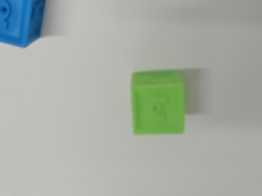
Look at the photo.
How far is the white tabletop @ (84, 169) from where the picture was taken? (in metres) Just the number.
0.420
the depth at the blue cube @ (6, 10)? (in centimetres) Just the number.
31.4
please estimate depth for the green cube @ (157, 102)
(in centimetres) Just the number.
33.6
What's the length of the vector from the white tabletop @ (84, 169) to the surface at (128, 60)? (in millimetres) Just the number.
151
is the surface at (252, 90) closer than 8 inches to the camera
no
